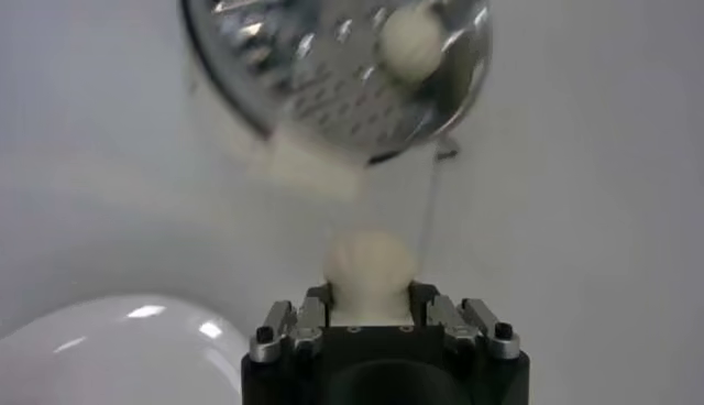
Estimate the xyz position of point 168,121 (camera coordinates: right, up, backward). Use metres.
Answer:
(-0.222, 0.105, -0.430)

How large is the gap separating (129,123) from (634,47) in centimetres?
95.9

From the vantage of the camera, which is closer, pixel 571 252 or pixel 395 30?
pixel 395 30

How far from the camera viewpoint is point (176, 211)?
0.42 metres

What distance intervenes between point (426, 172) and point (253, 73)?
34.6 cm

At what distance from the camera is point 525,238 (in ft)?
2.21

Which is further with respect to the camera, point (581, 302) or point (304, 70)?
point (581, 302)

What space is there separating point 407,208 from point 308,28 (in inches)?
12.12

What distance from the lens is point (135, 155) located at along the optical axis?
0.41 meters

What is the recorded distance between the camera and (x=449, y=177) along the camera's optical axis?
614 mm

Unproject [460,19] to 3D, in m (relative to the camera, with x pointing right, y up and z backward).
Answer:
(0.112, 0.202, -0.383)

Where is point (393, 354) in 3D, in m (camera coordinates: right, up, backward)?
(0.016, -0.059, -0.146)

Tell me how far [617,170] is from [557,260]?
0.28 metres

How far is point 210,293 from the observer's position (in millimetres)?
431

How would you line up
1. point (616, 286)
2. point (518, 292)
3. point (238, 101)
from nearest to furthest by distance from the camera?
point (238, 101)
point (518, 292)
point (616, 286)

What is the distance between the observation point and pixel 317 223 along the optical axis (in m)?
0.50

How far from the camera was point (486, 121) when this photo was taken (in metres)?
0.67

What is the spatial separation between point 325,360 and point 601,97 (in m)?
0.89

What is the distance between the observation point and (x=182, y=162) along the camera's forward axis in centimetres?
43.2

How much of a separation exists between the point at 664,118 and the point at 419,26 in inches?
28.86

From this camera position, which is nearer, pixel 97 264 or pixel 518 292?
pixel 97 264

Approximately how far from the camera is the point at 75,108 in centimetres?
38.9

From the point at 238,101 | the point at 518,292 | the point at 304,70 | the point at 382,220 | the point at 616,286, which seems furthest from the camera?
the point at 616,286
